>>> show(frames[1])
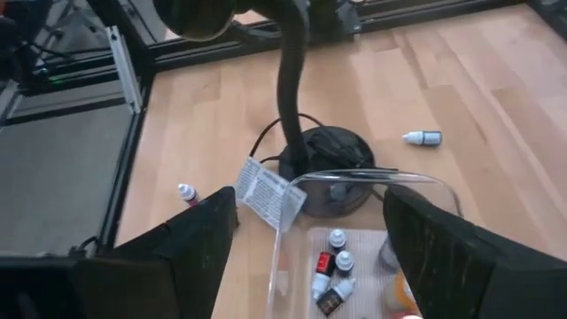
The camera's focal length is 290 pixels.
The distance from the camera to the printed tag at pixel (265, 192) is 360 mm.
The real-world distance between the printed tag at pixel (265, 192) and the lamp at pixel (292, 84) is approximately 146 mm.
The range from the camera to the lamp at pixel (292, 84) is 272 mm.
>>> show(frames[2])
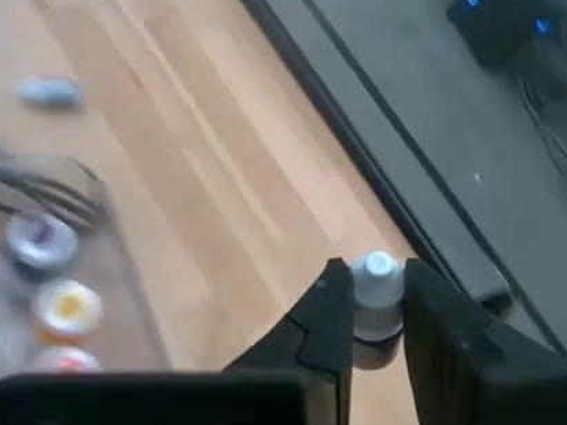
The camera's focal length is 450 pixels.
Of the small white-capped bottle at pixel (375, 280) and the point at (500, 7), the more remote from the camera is the point at (500, 7).
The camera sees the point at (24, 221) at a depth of 275 mm.
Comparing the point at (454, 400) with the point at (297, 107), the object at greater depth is the point at (297, 107).
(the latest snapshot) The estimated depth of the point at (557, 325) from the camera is 1918 mm.
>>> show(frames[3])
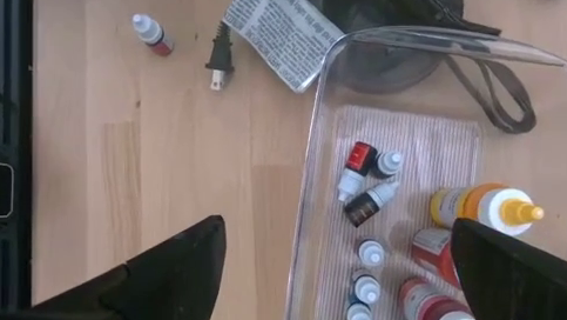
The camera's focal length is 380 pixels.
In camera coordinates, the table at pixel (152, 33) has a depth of 307 mm.
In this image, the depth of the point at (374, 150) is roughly 297 mm.
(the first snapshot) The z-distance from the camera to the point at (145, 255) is 60 mm.
